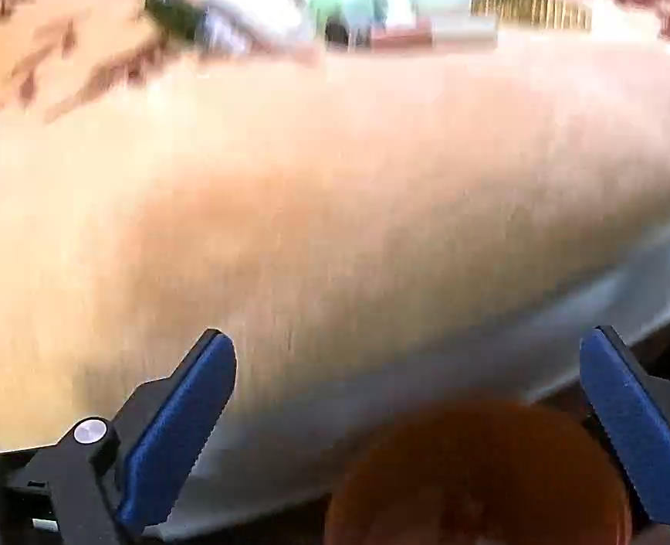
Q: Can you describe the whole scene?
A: A blurry view shows a pale peach surface with a whitish edge, and a cluster of small, mixed-colour items along the far side. A rounded orange-brown object, possibly a container, sits below the near edge. Two blue-padded gripper fingers come in from the left and right.
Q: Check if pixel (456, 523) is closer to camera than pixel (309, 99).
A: No.
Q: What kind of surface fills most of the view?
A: It is a pale peach-beige surface that looks covered in fabric, with some reddish-brown patterning.
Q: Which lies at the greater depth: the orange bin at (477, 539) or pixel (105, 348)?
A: The orange bin at (477, 539).
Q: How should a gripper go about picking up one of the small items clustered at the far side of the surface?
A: Approach slowly and close gently on a single item, so that its close neighbours aren't knocked or dragged along.
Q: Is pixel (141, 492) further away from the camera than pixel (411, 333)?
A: No.
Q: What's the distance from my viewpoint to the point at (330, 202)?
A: About 0.170 m.
